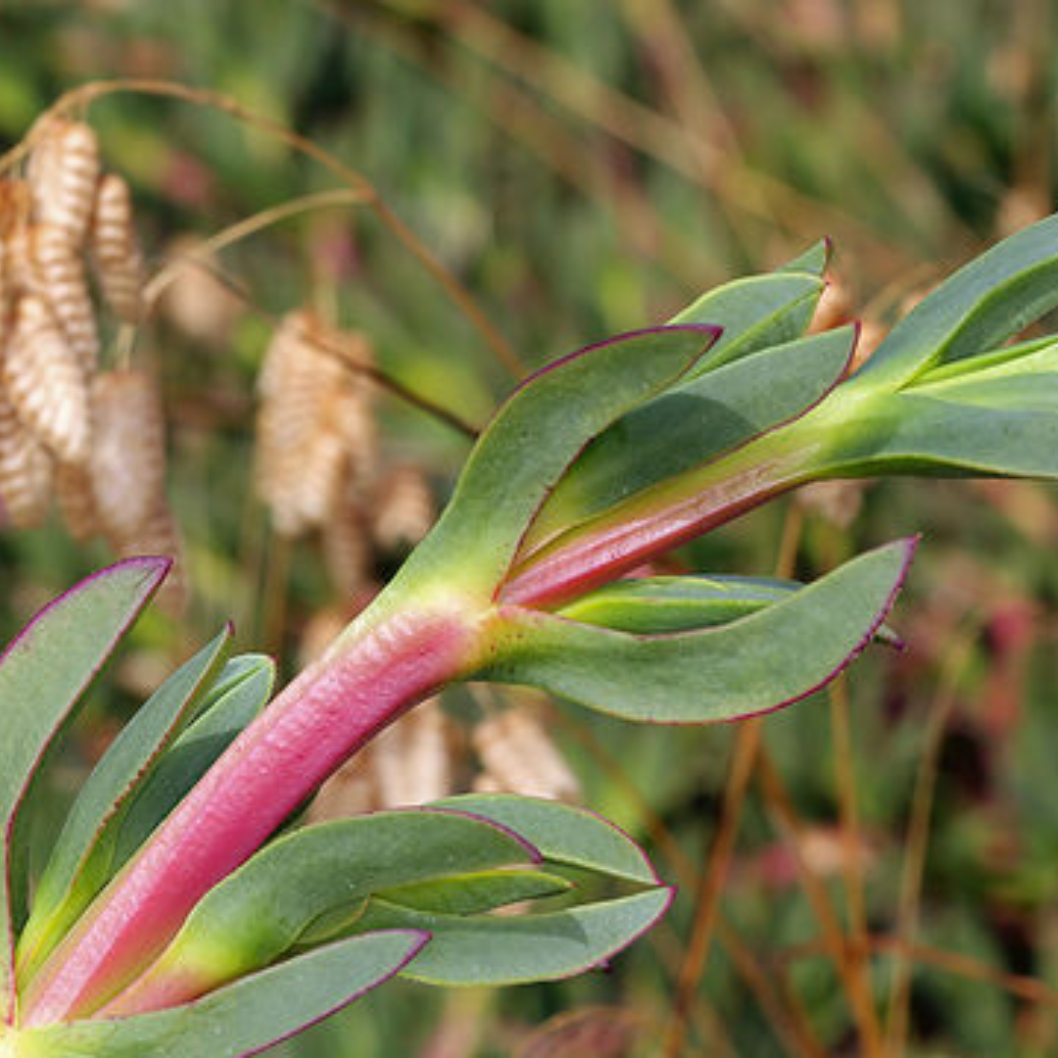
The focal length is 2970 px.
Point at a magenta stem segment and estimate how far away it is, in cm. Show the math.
Pixel: (251, 797)
Edge pixels: (22, 1021), (451, 609)
Apparent span = √((451 - 22)² + (1021 - 609)²) = 595 px
Real span ≈ 4.3 cm
Depth = focal length · real span / apparent span = 2970 · 4.3 / 595 = 21.5 cm
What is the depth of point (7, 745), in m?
0.221
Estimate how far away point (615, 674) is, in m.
0.217
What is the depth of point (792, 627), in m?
0.211
